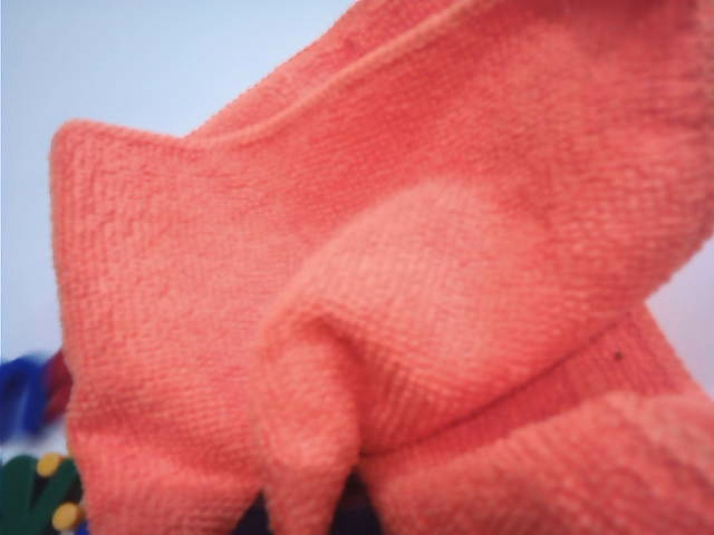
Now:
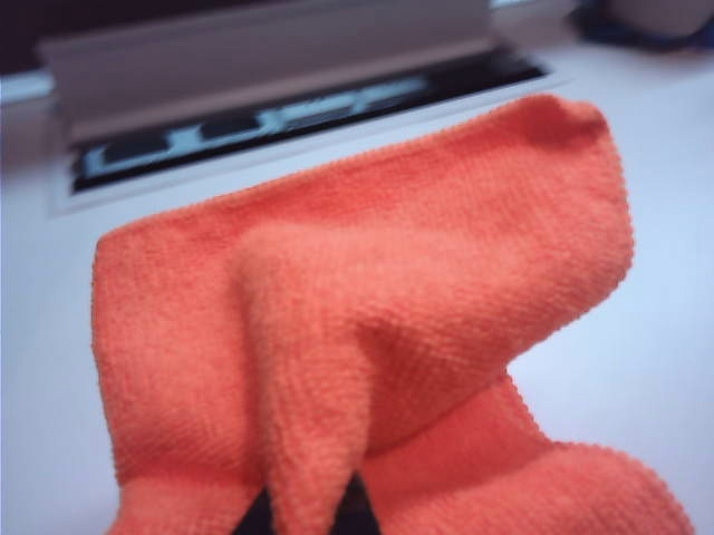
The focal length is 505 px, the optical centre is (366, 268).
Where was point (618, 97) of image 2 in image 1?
out of view
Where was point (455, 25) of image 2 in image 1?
out of view
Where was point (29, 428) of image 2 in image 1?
out of view
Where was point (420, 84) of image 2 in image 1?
out of view
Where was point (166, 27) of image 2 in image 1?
out of view
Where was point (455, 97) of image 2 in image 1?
out of view
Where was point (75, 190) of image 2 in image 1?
out of view
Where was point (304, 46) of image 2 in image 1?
out of view
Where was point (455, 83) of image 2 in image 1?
out of view
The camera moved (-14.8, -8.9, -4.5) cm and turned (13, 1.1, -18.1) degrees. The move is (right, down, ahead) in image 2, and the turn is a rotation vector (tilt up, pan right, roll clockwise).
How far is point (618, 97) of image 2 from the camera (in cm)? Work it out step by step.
In image 1: out of view, so can't triangulate
Estimated depth ≈ 39.3 cm
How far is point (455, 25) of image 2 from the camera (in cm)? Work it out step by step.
In image 1: out of view, so can't triangulate
Estimated depth ≈ 44.1 cm
